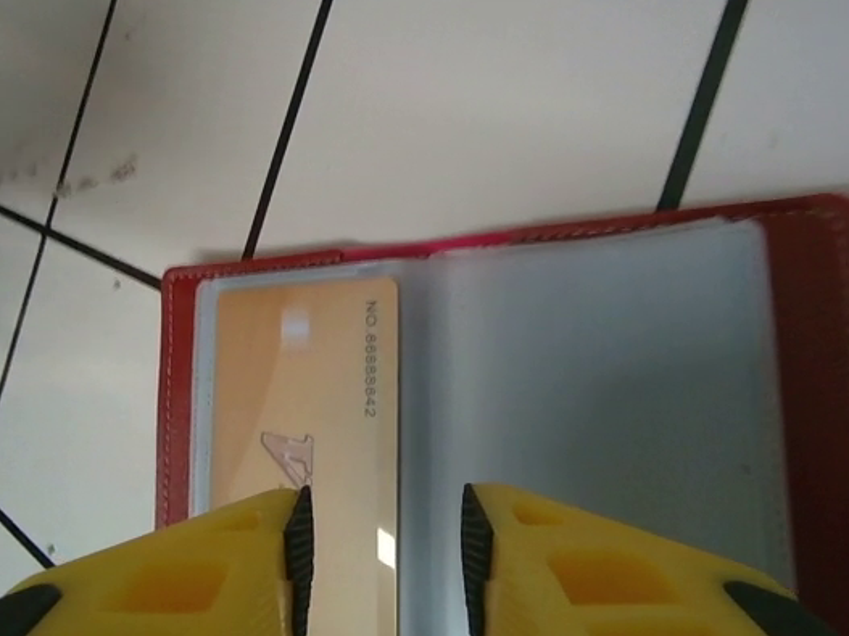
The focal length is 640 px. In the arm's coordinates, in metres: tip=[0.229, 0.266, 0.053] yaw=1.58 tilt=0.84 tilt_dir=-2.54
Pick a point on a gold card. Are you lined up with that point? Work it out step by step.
Gold card: pixel (306, 351)
Going straight down, the gripper lands at: (502, 488)
Offset right in the picture ≈ -0.041 m
Offset up in the picture ≈ 0.029 m
Picture right, in the arm's axes = (cos(yaw), sin(yaw)) = (cos(1.58), sin(1.58)) = (-0.009, 1.000)
Picture up, in the arm's axes = (-sin(yaw), cos(yaw)) = (-1.000, -0.009)
Move = offset right * picture right + offset up * picture up = -0.041 * (-0.009, 1.000) + 0.029 * (-1.000, -0.009) = (-0.029, -0.041) m
New position = tip + move = (0.229, 0.266) + (-0.029, -0.041) = (0.200, 0.225) m
Length of the move = sqrt((-0.029)^2 + (-0.041)^2) = 0.050 m
Lined up (within 0.02 m)? 0.050 >= 0.02, so no
